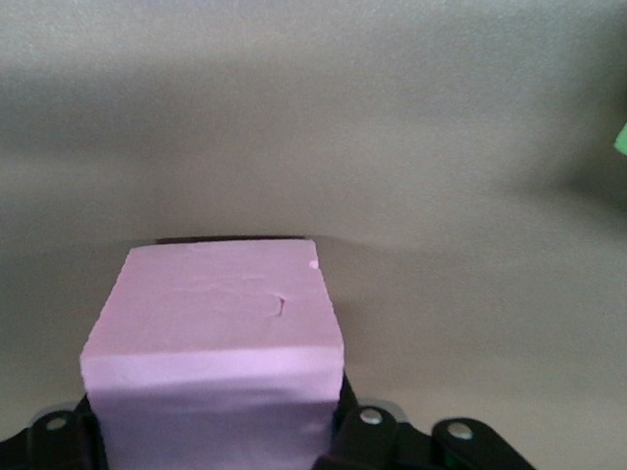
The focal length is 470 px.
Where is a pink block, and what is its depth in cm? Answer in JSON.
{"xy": [212, 356], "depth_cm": 10.3}
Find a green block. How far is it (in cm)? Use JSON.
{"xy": [622, 145], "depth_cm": 14.0}
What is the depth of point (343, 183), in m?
0.157
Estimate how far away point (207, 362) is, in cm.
10.3
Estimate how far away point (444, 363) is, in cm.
18.0
